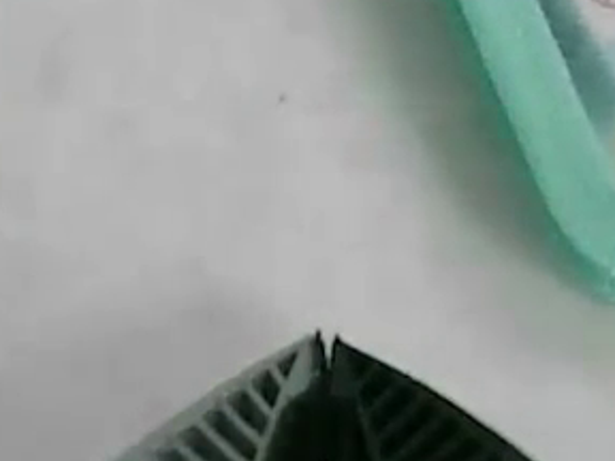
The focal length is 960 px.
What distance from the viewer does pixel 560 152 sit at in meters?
0.176

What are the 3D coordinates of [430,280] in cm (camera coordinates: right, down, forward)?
(2.3, 1.0, 18.2)

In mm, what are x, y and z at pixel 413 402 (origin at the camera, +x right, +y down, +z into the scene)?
(13, 20, 115)

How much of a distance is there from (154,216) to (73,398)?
0.036m

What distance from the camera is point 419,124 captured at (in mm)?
186

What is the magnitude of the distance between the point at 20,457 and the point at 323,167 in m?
0.075

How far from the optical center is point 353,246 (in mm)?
183

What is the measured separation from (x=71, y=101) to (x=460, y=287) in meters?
0.083

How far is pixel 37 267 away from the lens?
0.184 meters

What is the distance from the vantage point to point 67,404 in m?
0.179

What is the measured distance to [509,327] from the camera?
7.09 inches

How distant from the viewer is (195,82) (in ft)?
0.620

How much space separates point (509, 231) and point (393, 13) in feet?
0.161

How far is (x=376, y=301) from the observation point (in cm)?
18.1

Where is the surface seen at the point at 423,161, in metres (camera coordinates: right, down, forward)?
(0.023, -0.013, 0.185)

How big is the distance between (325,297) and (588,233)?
5.0 cm

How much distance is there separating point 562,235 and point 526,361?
2.5cm

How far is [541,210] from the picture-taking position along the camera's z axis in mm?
185
